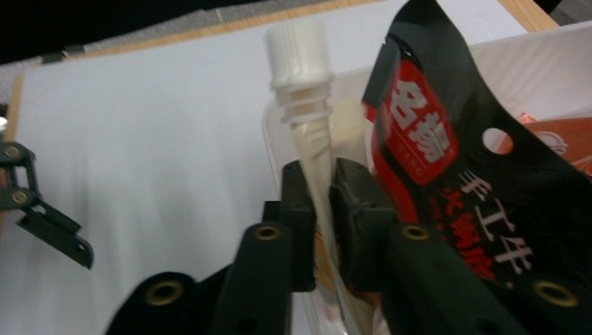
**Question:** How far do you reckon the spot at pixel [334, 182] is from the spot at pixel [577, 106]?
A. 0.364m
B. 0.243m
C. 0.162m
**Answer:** B

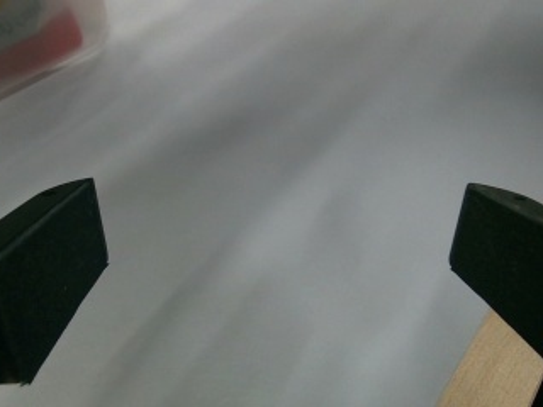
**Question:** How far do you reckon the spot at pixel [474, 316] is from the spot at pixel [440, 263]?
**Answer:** 0.022m.

